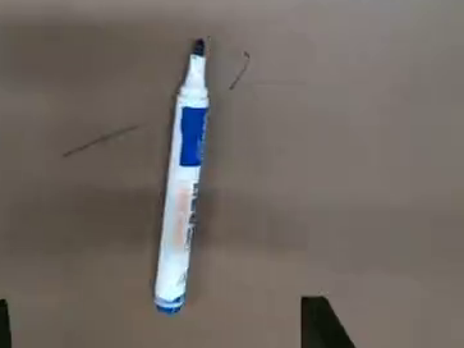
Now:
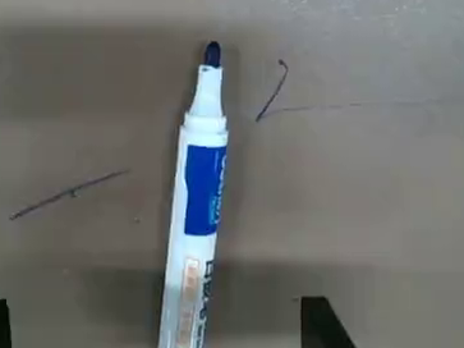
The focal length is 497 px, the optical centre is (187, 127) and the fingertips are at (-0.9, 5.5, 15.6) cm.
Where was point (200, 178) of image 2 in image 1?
[190, 129]
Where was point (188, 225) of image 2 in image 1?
[182, 161]
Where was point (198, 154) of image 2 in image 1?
[189, 113]
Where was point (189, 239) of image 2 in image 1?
[182, 170]
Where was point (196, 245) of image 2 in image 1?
[187, 174]
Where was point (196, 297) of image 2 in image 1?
[186, 209]
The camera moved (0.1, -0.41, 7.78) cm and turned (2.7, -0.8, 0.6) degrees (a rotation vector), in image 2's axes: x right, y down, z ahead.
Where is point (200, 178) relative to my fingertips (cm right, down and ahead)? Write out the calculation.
Same point in image 1: (190, 129)
Lens distortion: small
With the camera's turn undone = (190, 129) rotated by (-2.7, 0.8, -0.6) degrees = (197, 152)
Disparity in y = 152 - 178 = -26 px
Pixels from centre = 152 - 127 = 25 px
Depth = (focal length * move down - pixels from centre * move ahead) / disparity = (497 * (-0.41) - 25 * 7.78) / (-26) = (-203.77 - 194.5) / (-26) = -398.27 / (-26) = 15.3 cm
Right of the camera = (x - centre x) * depth / focal length = (200 - 187) * 15.3 / 497 = 0.4 cm
Down from the camera = (y - centre y) * depth / focal length = (178 - 127) * 15.3 / 497 = 1.6 cm
From the fingertips = (right, down, depth) - fingertips = (0.4, 1.6, 15.3) - (-0.9, 5.5, 15.6) = (1.3, -3.9, -0.3) cm
Would closing now pinch that exact spot? no
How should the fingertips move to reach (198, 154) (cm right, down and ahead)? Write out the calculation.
Same point in image 1: (189, 113)
Lens distortion: small
With the camera's turn undone = (189, 113) rotated by (-2.7, 0.8, -0.6) degrees = (196, 136)
Disparity in y = 136 - 154 = -18 px
Pixels from centre = 136 - 127 = 9 px
Depth = (focal length * move down - pixels from centre * move ahead) / disparity = (497 * (-0.41) - 9 * 7.78) / (-18) = (-203.77 - 70.02) / (-18) = -273.79 / (-18) = 15.2 cm
Right of the camera = (x - centre x) * depth / focal length = (198 - 187) * 15.2 / 497 = 0.3 cm
Down from the camera = (y - centre y) * depth / focal length = (154 - 127) * 15.2 / 497 = 0.8 cm
From the fingertips = (right, down, depth) - fingertips = (0.3, 0.8, 15.2) - (-0.9, 5.5, 15.6) = (1.2, -4.7, -0.4) cm
Would closing now pinch that exact spot? no
